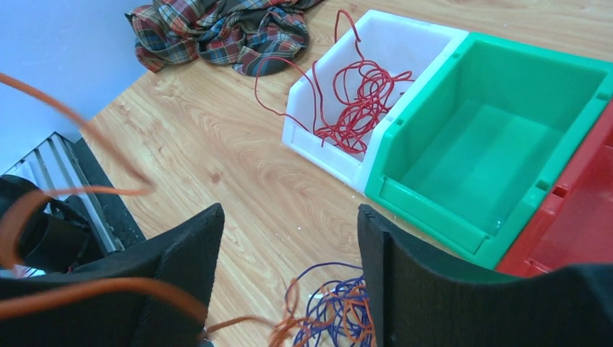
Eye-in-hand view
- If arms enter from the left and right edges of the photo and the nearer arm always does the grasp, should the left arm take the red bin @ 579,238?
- No
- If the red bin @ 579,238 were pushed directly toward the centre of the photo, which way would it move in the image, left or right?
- Left
